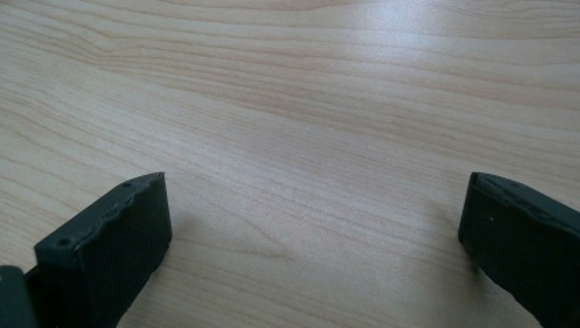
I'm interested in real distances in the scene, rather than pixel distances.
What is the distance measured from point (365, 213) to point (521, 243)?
1.71 inches

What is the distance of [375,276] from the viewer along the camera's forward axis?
3.59 inches

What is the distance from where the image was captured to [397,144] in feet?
0.367

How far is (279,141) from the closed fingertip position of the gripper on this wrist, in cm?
2.0

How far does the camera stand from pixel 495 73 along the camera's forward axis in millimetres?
127

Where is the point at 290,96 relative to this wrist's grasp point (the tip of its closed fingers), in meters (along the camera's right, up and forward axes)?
(-0.008, 0.034, 0.010)

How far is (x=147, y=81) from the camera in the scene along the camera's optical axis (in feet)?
0.416

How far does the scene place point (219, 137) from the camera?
114 mm

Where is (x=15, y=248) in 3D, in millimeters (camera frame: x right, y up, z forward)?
(-89, -27, 96)

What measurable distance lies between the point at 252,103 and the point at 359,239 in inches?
2.63

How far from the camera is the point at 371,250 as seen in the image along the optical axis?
9.5 centimetres

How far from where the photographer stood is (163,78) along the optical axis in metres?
0.127

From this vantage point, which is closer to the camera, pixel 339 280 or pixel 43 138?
pixel 339 280

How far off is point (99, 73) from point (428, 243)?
148 mm

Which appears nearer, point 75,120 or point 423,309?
point 423,309

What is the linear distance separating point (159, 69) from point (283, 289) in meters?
0.105

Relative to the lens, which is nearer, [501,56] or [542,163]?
[542,163]

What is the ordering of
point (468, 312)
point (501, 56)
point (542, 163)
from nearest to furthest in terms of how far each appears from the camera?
point (468, 312) → point (542, 163) → point (501, 56)

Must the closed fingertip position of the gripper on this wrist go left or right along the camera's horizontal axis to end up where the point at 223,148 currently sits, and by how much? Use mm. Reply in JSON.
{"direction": "left", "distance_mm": 33}

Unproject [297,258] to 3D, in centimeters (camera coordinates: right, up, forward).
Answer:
(0.3, -3.0, 9.4)

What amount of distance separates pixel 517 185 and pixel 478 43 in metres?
0.093

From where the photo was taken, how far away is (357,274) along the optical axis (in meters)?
0.092

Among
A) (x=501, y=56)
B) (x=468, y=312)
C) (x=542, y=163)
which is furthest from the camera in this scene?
(x=501, y=56)

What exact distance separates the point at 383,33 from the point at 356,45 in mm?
16

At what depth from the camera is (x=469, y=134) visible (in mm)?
114

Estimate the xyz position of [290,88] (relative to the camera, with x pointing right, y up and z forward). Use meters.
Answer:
(0.001, 0.032, 0.124)

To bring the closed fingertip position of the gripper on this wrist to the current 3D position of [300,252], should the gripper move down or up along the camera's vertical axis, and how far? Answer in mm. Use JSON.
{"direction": "down", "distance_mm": 22}
